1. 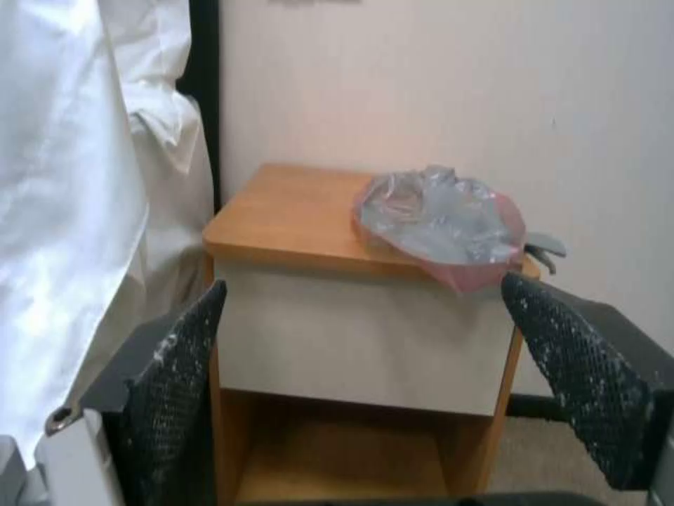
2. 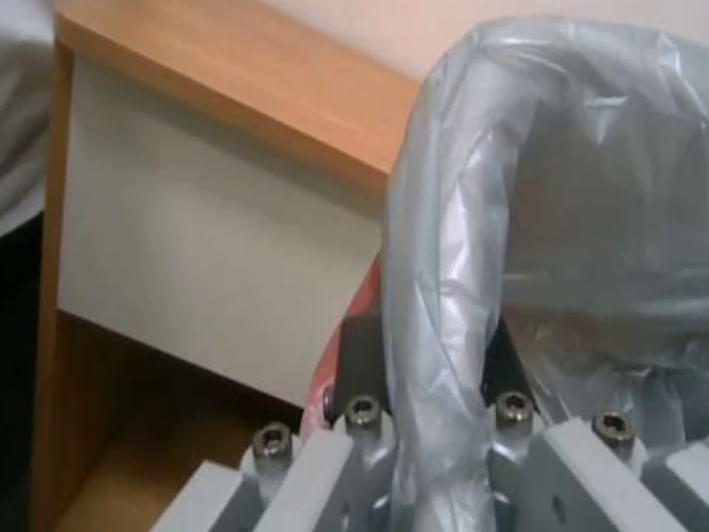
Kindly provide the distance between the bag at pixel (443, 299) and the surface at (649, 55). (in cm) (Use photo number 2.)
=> 9.6 centimetres
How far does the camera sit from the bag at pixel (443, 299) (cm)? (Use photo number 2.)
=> 11.1 centimetres
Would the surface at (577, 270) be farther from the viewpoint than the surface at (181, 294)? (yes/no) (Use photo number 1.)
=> Yes
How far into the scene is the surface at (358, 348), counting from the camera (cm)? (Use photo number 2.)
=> 13.0 centimetres
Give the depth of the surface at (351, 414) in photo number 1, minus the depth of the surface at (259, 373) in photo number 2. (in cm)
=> 36.5 centimetres
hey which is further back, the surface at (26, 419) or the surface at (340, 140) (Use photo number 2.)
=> The surface at (26, 419)
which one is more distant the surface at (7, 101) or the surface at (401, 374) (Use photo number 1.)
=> The surface at (401, 374)
